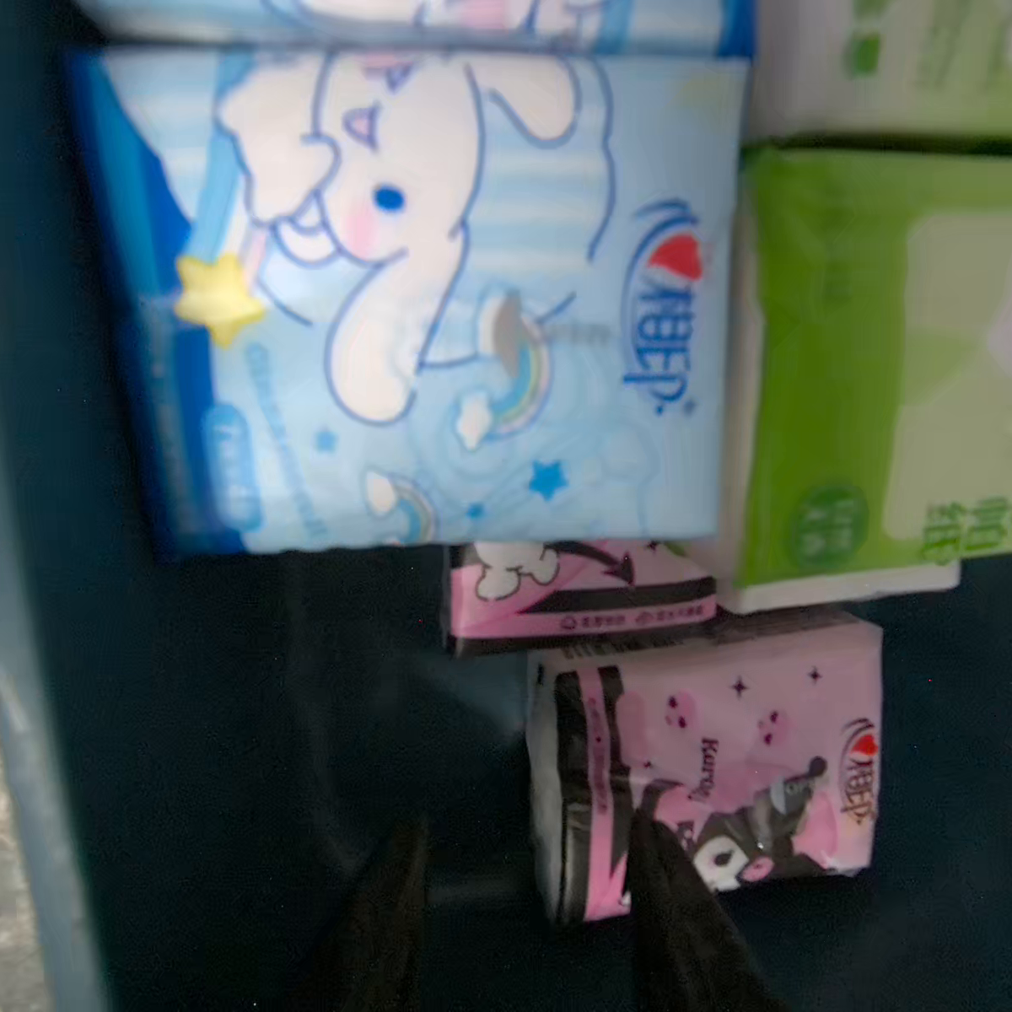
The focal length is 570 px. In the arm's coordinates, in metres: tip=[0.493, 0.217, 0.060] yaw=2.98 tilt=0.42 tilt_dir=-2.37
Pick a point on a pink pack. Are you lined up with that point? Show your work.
Pink pack: at (723, 735)
Going straight down, the gripper lands at: (483, 730)
Gap right in the image ≈ 0.043 m
Gap up in the image ≈ 0.009 m
Image right, in the arm's axes = (cos(yaw), sin(yaw)) = (cos(2.98), sin(2.98)) = (-0.987, 0.161)
Image up, in the arm's axes = (-sin(yaw), cos(yaw)) = (-0.161, -0.987)
Move = gap right × image right + gap up × image up = 0.043 × (-0.987, 0.161) + 0.009 × (-0.161, -0.987) = (-0.044, -0.002) m
Target = tip + move = (0.493, 0.217) + (-0.044, -0.002) = (0.449, 0.215) m
Length of the move = √((-0.044)² + (-0.002)²) = 0.044 m
Lined up (within 0.02 m)? 0.044 ≥ 0.02, so no
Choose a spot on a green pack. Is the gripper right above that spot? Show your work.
Green pack: at (953, 342)
Going straight down, the gripper lands at: (483, 730)
Gap right in the image ≈ 0.054 m
Gap up in the image ≈ 0.076 m
Image right, in the arm's axes = (cos(yaw), sin(yaw)) = (cos(2.98), sin(2.98)) = (-0.987, 0.161)
Image up, in the arm's axes = (-sin(yaw), cos(yaw)) = (-0.161, -0.987)
Move = gap right × image right + gap up × image up = 0.054 × (-0.987, 0.161) + 0.076 × (-0.161, -0.987) = (-0.066, -0.066) m
Target = tip + move = (0.493, 0.217) + (-0.066, -0.066) = (0.427, 0.151) m
Length of the move = √((-0.066)² + (-0.066)²) = 0.093 m
Lined up (within 0.02 m)? 0.093 ≥ 0.02, so no
